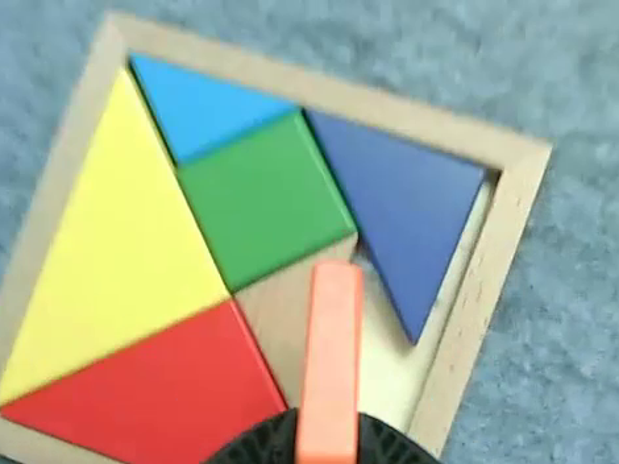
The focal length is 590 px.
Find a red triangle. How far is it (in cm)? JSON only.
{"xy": [157, 405], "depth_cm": 15.0}
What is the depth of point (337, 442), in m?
0.10
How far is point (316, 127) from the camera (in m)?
0.15
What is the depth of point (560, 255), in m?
0.15
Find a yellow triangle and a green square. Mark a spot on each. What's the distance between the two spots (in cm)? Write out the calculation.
Yellow triangle: pixel (128, 269), depth ≈ 15.4 cm
Green square: pixel (265, 201), depth ≈ 15.0 cm
Gap in the image plane ≈ 4.0 cm
Depth gap = 15.4 - 15.0 = 0.4 cm
Total distance = sqrt(gap in the image plane^2 + depth gap^2) = sqrt(4.0^2 + 0.4^2) = 4.0 cm
